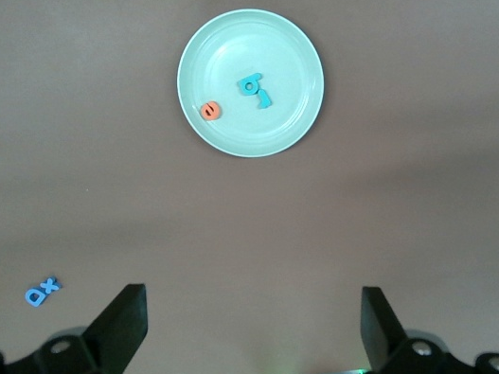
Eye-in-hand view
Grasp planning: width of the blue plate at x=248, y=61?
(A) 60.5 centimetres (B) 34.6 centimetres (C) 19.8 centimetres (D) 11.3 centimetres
C
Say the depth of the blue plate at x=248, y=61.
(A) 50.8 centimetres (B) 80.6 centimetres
A
